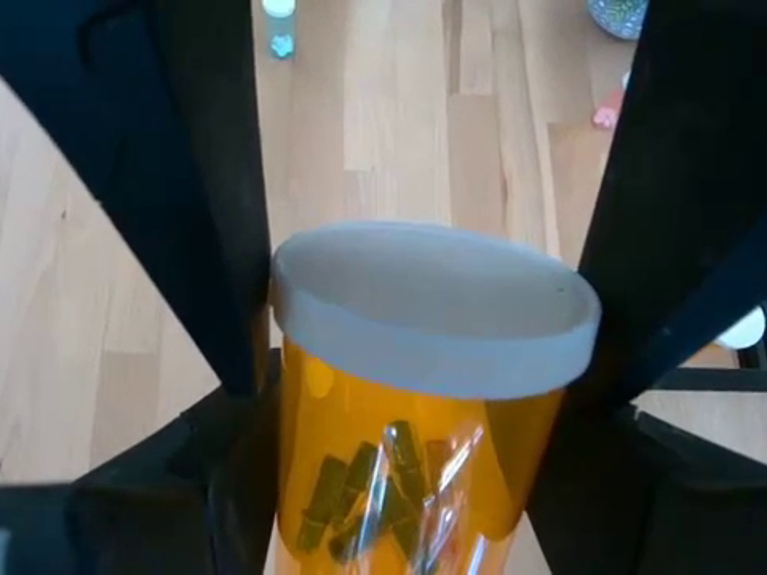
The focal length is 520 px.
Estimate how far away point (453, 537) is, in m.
0.072
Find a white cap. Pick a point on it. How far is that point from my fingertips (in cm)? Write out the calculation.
Where the fingertips would meet: at (393, 376), depth ≈ 10.9 cm
White cap: at (433, 309), depth ≈ 6.4 cm
Forward = object depth − fingertip depth = 6.4 − 10.9 = -4.5 cm
Right of the fingertips ≈ 0.1 cm
Down from the fingertips ≈ -1.6 cm
Distance = √(forward² + right² + down²) = √((-4.5)² + 0.1² + (-1.6)²) = 4.8 cm
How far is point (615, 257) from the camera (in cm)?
6.9
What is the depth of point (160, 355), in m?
0.404
